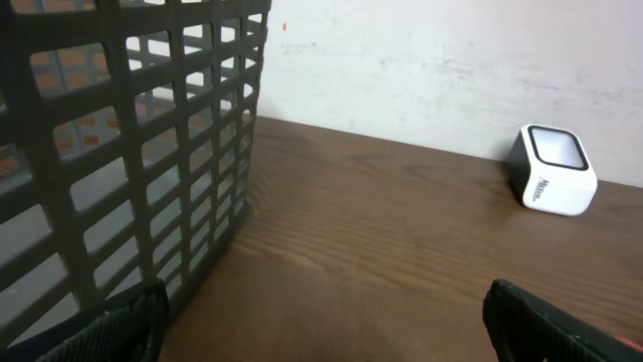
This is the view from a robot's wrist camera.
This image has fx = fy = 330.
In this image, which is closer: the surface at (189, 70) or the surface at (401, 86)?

the surface at (189, 70)

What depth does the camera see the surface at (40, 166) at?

10.1 cm

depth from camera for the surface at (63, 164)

10.9 cm

